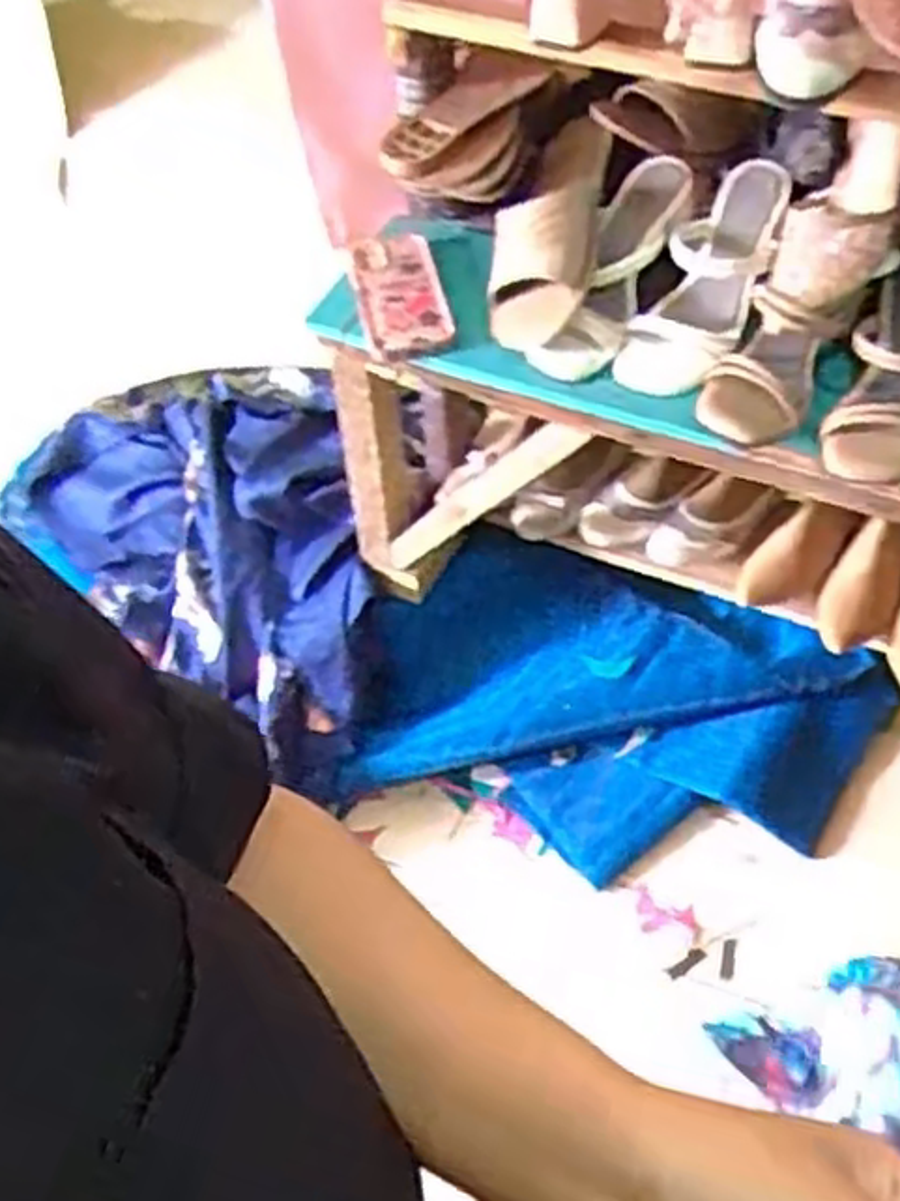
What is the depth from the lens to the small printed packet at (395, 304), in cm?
110.1
